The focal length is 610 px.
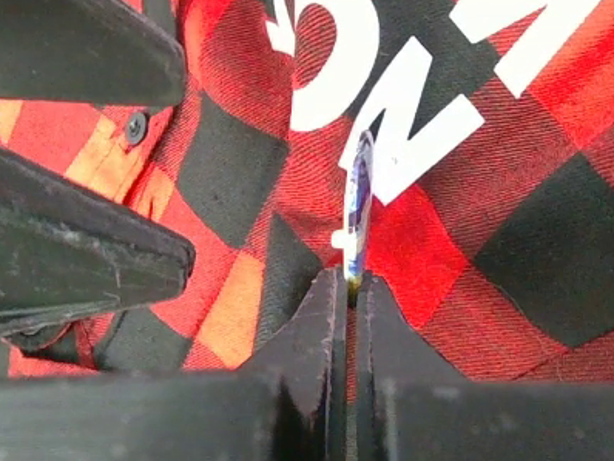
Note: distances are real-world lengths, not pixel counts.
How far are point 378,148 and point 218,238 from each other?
0.224ft

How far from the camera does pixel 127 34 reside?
131 millimetres

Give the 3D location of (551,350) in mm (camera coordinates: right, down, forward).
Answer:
(58, 29, 140)

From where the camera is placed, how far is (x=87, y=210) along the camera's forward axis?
0.314ft

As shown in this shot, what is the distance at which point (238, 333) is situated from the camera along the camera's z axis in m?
0.198

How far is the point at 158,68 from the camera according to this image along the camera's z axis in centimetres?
13.8

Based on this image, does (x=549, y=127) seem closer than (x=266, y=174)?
Yes

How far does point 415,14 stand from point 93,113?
0.464ft

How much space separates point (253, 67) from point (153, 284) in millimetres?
99

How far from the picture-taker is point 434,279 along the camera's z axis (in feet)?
0.509

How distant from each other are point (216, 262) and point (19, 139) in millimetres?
117

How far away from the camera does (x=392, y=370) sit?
0.276 feet

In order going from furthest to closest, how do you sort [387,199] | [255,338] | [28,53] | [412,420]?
[255,338] > [387,199] > [28,53] > [412,420]

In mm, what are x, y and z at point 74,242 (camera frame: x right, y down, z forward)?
(-35, 2, 95)

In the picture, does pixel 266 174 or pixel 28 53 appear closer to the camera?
pixel 28 53

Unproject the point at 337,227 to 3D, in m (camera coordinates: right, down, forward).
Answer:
(0.008, -0.001, 0.154)

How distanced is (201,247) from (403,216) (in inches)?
2.98

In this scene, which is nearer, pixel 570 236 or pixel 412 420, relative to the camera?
pixel 412 420

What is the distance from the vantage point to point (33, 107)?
0.253 meters

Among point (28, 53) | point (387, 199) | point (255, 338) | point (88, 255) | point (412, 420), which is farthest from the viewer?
point (255, 338)

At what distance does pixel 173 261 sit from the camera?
10.8cm

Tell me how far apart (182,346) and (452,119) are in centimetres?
12.1

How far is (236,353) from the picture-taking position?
0.199m
